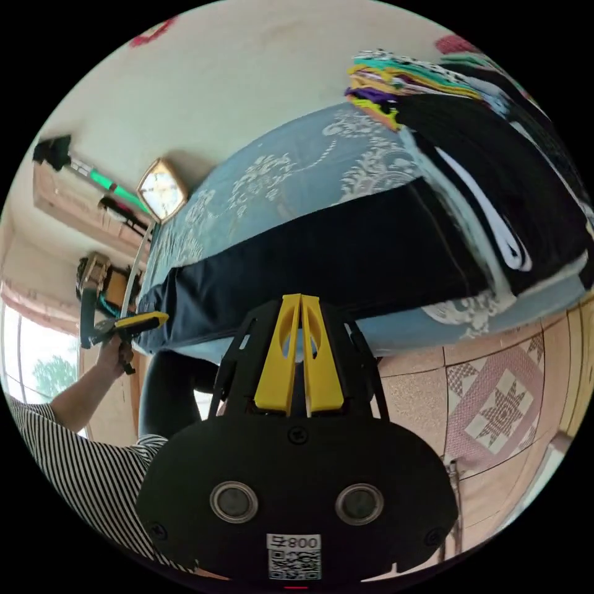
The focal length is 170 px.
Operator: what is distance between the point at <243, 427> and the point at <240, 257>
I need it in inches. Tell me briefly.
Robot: roughly 18.6 in
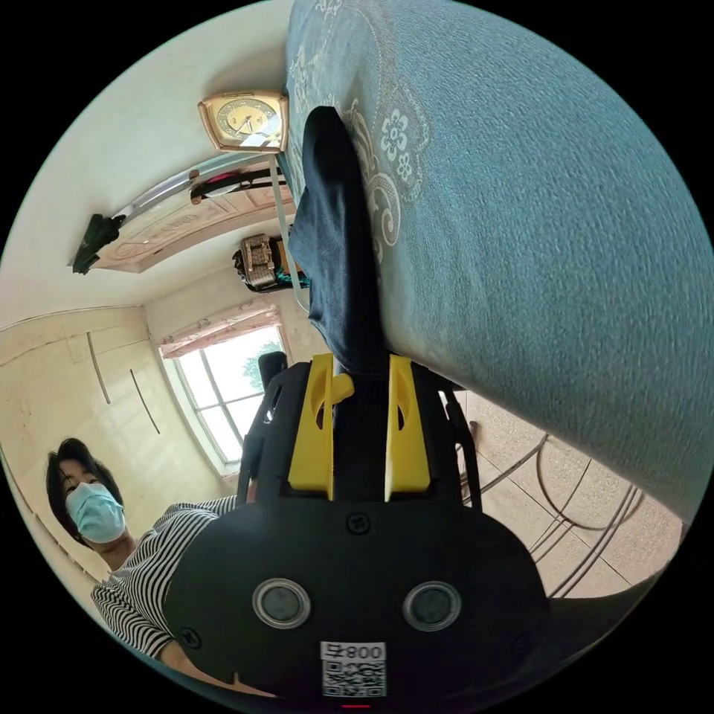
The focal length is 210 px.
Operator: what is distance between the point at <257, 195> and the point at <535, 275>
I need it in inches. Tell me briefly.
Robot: roughly 88.5 in
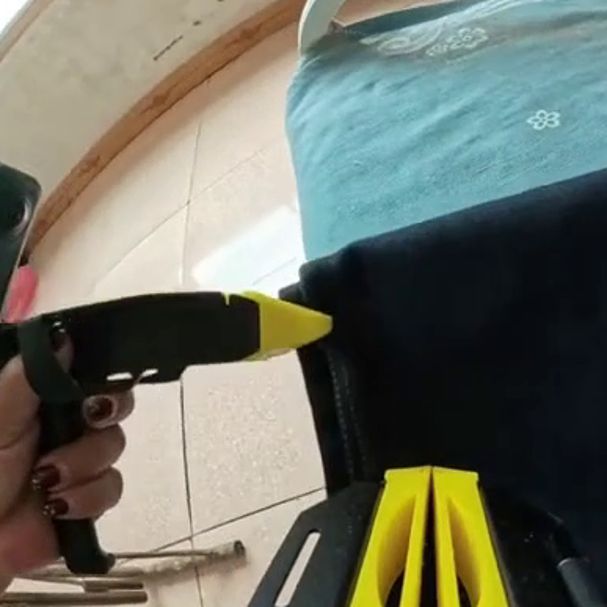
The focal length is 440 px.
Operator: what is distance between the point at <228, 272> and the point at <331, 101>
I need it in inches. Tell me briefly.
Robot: roughly 48.7 in
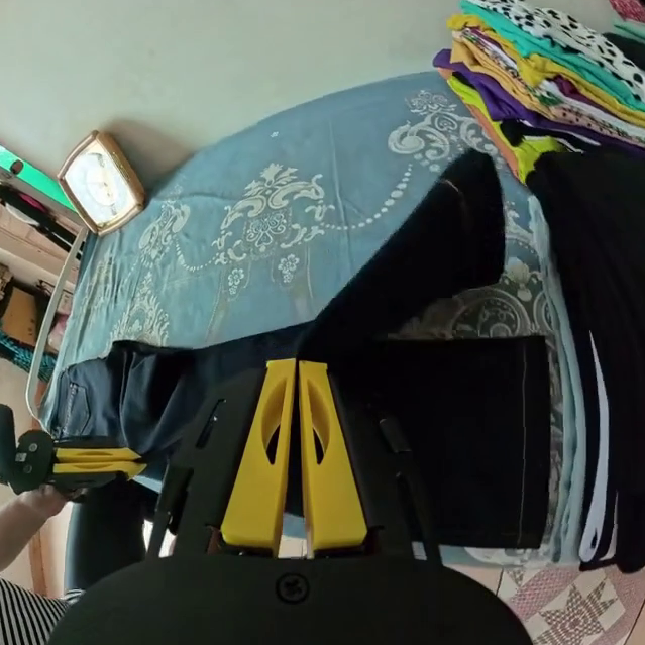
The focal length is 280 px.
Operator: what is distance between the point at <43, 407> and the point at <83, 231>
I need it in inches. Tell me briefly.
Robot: roughly 36.4 in
